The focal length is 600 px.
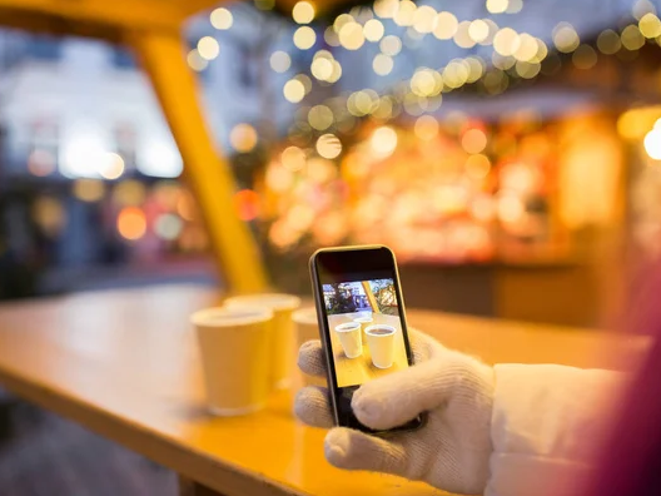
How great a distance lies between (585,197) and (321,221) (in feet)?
7.40

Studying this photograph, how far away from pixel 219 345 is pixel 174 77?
155 cm

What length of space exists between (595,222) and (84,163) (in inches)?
267

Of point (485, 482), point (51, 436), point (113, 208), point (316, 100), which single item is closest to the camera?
point (485, 482)

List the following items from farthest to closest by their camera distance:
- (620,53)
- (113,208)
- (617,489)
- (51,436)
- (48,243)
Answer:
(113,208)
(48,243)
(620,53)
(51,436)
(617,489)

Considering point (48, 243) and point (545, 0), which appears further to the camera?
point (48, 243)

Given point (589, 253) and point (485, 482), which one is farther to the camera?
point (589, 253)

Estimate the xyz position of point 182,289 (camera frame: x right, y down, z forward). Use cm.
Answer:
(-50, 14, 205)

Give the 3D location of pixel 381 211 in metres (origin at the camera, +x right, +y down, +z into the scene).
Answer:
(0.48, -0.35, 5.67)

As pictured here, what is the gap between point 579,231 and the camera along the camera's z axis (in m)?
4.53

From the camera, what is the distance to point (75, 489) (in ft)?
7.67

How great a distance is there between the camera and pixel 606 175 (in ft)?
15.5

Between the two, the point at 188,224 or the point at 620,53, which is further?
the point at 188,224

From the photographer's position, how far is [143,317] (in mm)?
1476

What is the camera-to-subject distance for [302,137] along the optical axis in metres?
4.67

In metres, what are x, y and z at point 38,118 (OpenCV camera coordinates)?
(-4.07, -1.80, 8.45)

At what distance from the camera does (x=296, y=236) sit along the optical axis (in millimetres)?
3434

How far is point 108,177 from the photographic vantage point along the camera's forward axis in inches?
340

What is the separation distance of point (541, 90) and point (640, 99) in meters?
0.67

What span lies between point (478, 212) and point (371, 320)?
15.5 ft

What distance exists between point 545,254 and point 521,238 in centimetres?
64

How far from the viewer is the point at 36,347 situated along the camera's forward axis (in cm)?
117

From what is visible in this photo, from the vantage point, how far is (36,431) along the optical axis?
117 inches
